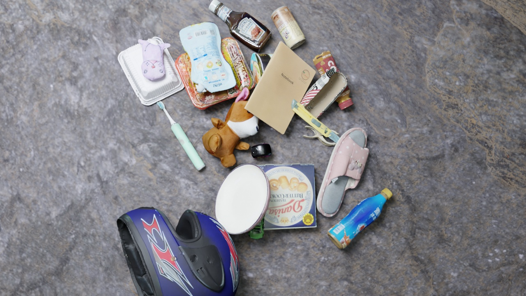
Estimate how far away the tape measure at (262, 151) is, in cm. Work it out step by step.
Opposite edges: (250, 153), (271, 148)
True size across the view ≈ 5.9 cm
Size in pixels = √((271 − 250)² + (153 − 148)²) = 22 px
Focal length ≈ 380 px
Depth = focal length × true size / size in pixels = 380 × 5.9 / 22 = 101.9 cm
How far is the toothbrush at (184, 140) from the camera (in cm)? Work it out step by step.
Opposite edges: (159, 101), (202, 169)
True size across the view ≈ 22.6 cm
Size in pixels = √((202 − 159)² + (169 − 101)²) = 80 px
Depth = focal length × true size / size in pixels = 380 × 22.6 / 80 = 107.3 cm
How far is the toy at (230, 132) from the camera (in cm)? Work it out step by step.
Opposite edges: (249, 92), (203, 144)
True size across the view ≈ 19.1 cm
Size in pixels = √((249 − 203)² + (144 − 92)²) = 69 px
Depth = focal length × true size / size in pixels = 380 × 19.1 / 69 = 105.2 cm
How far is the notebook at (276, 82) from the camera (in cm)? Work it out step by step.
Opposite edges: (299, 56), (263, 122)
True size across the view ≈ 20.4 cm
Size in pixels = √((299 − 263)² + (122 − 56)²) = 75 px
Depth = focal length × true size / size in pixels = 380 × 20.4 / 75 = 103.4 cm
